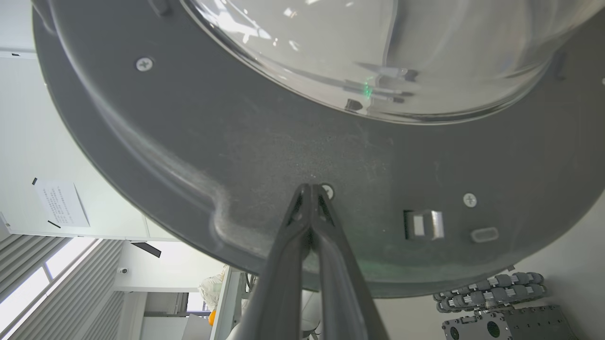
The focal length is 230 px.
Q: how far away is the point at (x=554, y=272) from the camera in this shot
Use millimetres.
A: 385
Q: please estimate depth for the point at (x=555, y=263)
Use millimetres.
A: 388
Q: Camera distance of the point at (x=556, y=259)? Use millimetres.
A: 388
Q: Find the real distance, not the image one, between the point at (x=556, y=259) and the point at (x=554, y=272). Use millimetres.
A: 22
